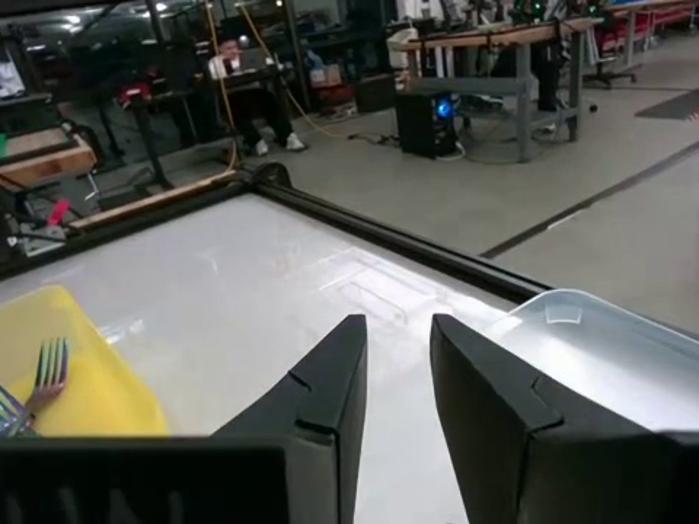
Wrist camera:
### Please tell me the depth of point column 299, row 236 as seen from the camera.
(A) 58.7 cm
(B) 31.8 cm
A

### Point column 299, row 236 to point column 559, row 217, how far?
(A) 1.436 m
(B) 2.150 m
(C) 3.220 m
B

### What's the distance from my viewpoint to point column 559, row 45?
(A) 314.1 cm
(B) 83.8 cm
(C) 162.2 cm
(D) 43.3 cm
A

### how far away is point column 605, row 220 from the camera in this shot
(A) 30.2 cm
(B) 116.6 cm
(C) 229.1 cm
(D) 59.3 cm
C

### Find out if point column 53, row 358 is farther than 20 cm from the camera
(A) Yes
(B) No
A

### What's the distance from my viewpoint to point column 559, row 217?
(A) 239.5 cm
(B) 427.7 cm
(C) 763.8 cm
A

